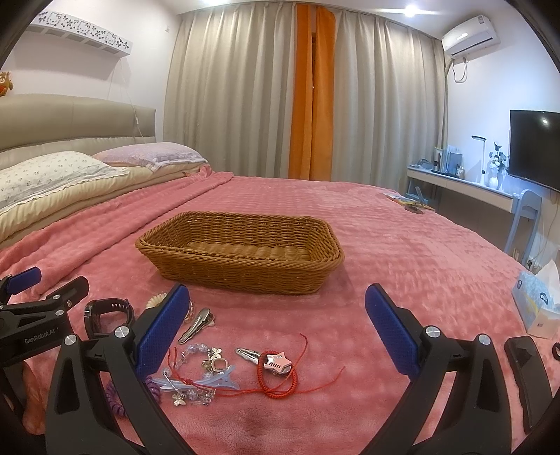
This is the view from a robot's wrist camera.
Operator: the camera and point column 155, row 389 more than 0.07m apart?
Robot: Yes.
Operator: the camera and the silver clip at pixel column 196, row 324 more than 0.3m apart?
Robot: No.
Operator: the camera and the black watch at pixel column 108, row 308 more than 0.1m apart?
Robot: Yes.
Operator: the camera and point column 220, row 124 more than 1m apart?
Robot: Yes.
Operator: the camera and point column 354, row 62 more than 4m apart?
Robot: No.
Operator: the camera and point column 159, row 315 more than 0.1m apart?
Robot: No.
